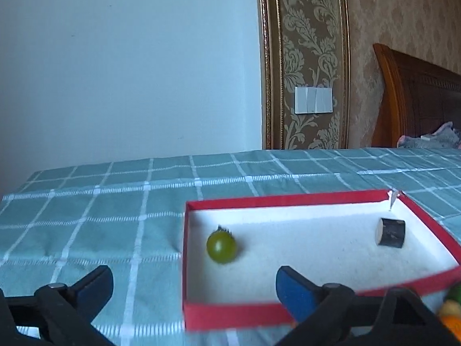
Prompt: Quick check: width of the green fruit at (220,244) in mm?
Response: 34

